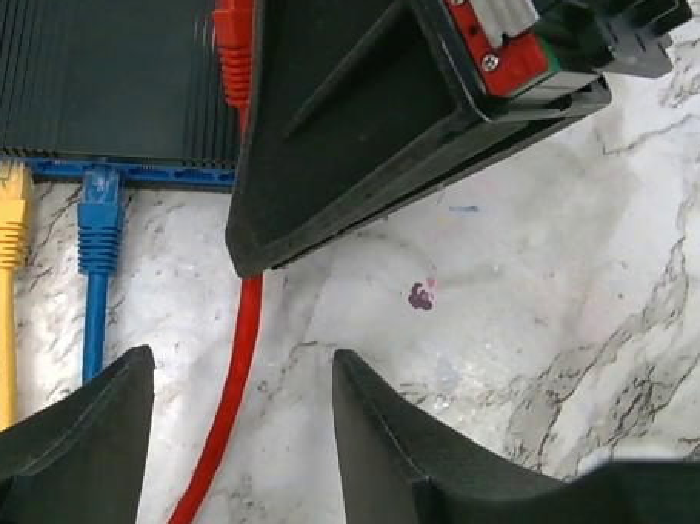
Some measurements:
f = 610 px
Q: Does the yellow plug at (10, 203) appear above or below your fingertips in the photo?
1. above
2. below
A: 1. above
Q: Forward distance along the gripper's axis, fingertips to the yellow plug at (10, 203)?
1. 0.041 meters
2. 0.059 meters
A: 2. 0.059 meters
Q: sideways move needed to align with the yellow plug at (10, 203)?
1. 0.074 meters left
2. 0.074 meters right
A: 1. 0.074 meters left
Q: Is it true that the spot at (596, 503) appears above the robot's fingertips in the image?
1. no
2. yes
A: 1. no
